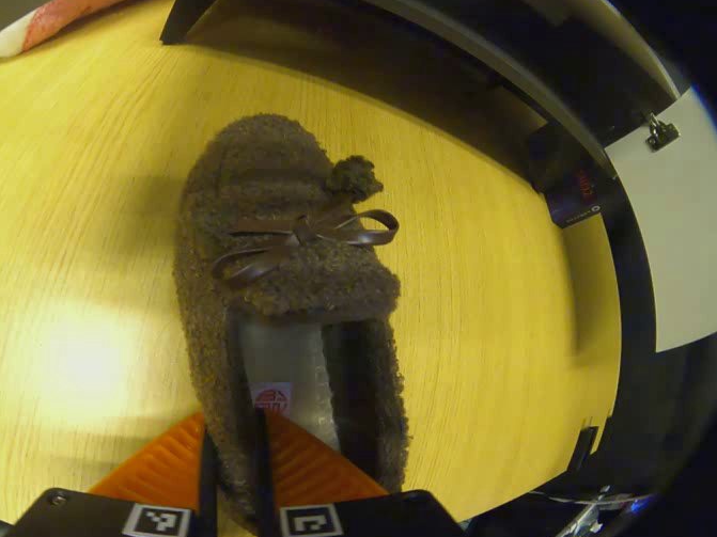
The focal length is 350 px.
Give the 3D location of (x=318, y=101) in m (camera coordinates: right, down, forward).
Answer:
(-0.022, -0.157, 0.254)

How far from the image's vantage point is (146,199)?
0.159 meters

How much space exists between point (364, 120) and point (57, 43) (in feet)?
1.002

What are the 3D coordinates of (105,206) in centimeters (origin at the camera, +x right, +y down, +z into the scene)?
(-13.4, -4.1, 14.5)

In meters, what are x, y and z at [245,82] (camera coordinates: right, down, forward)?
(-0.076, -0.171, 0.226)

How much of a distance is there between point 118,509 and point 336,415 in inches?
4.61

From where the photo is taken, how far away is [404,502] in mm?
76

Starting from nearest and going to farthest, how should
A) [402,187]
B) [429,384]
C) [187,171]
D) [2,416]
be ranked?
[2,416] → [187,171] → [429,384] → [402,187]

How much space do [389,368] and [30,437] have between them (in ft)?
0.596

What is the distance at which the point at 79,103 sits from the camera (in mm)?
153

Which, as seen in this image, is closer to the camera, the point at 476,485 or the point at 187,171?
the point at 187,171

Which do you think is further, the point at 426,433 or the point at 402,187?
the point at 402,187

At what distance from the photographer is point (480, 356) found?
248mm

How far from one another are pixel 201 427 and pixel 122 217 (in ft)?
0.429

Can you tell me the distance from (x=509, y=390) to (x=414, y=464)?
0.115 meters

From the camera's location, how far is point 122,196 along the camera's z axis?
0.152 m

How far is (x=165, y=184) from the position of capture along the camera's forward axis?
0.167 m

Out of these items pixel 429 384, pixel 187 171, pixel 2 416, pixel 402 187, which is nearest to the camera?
pixel 2 416

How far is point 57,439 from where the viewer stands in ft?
0.313

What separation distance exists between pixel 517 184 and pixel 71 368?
462mm

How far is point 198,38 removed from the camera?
0.224m

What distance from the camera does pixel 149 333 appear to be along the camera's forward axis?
138 millimetres

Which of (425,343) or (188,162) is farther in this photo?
(425,343)
